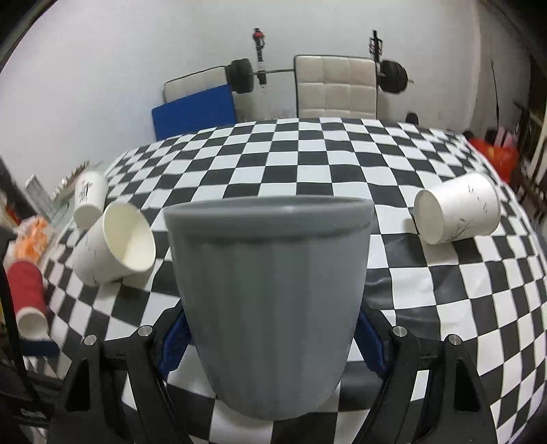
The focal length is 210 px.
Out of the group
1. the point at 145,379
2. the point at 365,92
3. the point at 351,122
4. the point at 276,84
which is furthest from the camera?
the point at 276,84

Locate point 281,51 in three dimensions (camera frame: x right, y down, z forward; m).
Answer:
(0.084, -1.649, 1.399)

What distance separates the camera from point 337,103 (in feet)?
2.819

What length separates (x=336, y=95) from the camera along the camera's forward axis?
832 mm

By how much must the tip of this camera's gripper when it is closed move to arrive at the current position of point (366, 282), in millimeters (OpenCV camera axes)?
(78, 7, 34)

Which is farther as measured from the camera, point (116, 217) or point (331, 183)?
point (331, 183)

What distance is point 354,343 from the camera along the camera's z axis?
13.4 centimetres

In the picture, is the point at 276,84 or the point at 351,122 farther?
the point at 276,84

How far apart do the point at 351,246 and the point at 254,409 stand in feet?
0.293

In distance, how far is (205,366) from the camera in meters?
0.080

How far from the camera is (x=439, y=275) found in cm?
15.2

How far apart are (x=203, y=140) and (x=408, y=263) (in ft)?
1.329

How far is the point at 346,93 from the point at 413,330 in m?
1.040

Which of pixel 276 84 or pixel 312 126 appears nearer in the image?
pixel 312 126

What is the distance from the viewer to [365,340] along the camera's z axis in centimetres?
8.0

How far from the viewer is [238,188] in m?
0.262

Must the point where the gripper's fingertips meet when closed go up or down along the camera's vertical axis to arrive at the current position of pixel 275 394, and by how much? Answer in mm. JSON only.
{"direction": "down", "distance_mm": 33}

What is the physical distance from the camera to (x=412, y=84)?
145.4 centimetres

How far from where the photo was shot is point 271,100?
181.5 centimetres

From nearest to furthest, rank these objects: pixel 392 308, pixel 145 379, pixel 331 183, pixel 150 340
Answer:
pixel 145 379
pixel 150 340
pixel 392 308
pixel 331 183

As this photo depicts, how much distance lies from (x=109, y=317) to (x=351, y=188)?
1.029 ft

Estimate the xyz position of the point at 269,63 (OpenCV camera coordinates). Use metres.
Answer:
(-0.026, -1.566, 1.503)

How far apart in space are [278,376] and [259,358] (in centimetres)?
1.3

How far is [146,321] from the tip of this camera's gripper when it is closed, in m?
0.131

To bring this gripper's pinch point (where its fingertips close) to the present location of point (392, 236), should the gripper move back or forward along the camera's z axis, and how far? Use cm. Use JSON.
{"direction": "forward", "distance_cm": 5.9}

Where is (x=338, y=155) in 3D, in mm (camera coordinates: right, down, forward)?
(98, -113, 289)

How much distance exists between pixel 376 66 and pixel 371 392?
1.130 m
